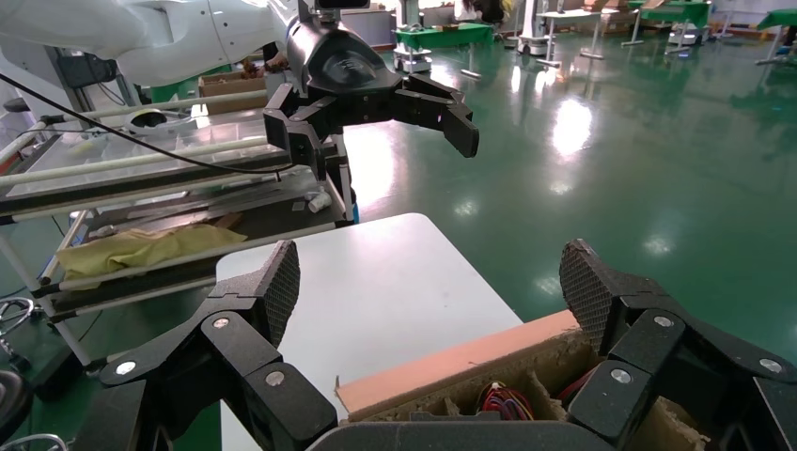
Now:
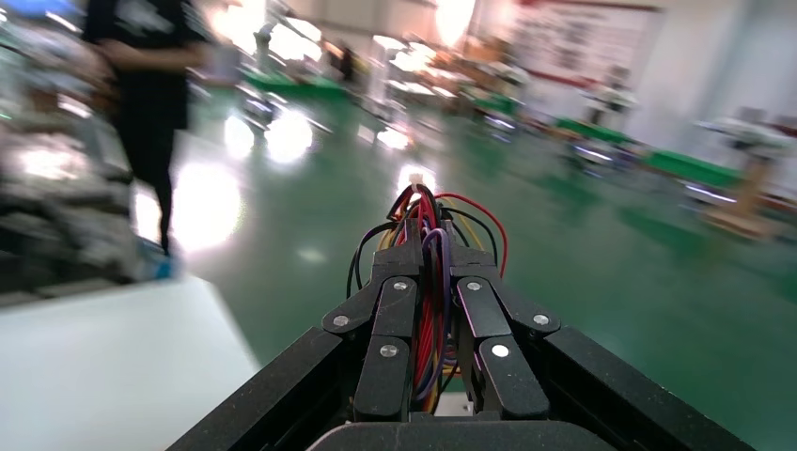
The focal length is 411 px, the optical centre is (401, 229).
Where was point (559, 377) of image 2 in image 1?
on the gripper
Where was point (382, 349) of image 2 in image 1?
on the gripper
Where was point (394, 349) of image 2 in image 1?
on the gripper
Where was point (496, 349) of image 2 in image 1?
on the gripper
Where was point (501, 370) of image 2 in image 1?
on the gripper
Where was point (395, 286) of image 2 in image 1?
on the gripper
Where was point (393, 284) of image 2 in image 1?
on the gripper
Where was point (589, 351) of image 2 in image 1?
on the gripper
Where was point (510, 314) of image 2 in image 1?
on the gripper
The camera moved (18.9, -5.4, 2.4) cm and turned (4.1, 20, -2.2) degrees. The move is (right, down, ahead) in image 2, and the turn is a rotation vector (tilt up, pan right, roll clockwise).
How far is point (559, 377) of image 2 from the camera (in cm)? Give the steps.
Match in image 1: it moves with the camera, so can't triangulate
Depth ≈ 9.2 cm
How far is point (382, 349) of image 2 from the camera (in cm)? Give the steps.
Match in image 1: it moves with the camera, so can't triangulate
Depth ≈ 8.9 cm
